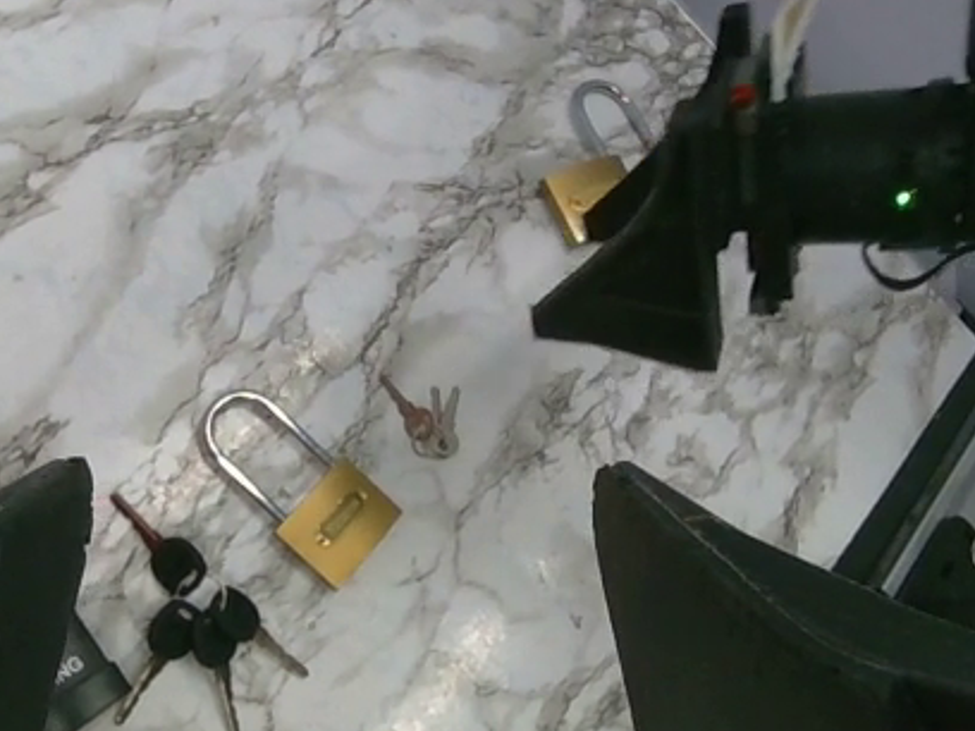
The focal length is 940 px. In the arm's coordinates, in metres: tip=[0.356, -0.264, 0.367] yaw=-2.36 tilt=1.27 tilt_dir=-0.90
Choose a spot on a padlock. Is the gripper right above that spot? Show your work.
Padlock: pixel (342, 517)
Spot straight below the gripper: (135, 653)
Error right in the image ≈ 0.098 m
Error up in the image ≈ 0.069 m
Image right, in the arm's axes = (cos(yaw), sin(yaw)) = (cos(-2.36), sin(-2.36)) = (-0.710, -0.704)
Image up, in the arm's axes = (-sin(yaw), cos(yaw)) = (0.704, -0.710)
Move = error right × image right + error up × image up = 0.098 × (-0.710, -0.704) + 0.069 × (0.704, -0.710) = (-0.021, -0.118) m
Goal = tip + move = (0.356, -0.264) + (-0.021, -0.118) = (0.335, -0.382) m
Distance to move = √((-0.021)² + (-0.118)²) = 0.120 m
Lined up (within 0.02 m)? 0.120 ≥ 0.02, so no
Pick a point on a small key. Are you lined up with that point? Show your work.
Small key: pixel (237, 615)
Spot straight below the gripper: (135, 653)
Error right in the image ≈ 0.047 m
Error up in the image ≈ 0.018 m
Image right, in the arm's axes = (cos(yaw), sin(yaw)) = (cos(-2.36), sin(-2.36)) = (-0.710, -0.704)
Image up, in the arm's axes = (-sin(yaw), cos(yaw)) = (0.704, -0.710)
Move = error right × image right + error up × image up = 0.047 × (-0.710, -0.704) + 0.018 × (0.704, -0.710) = (-0.021, -0.046) m
Goal = tip + move = (0.356, -0.264) + (-0.021, -0.046) = (0.335, -0.310) m
Distance to move = √((-0.021)² + (-0.046)²) = 0.051 m
Lined up (within 0.02 m)? 0.051 ≥ 0.02, so no
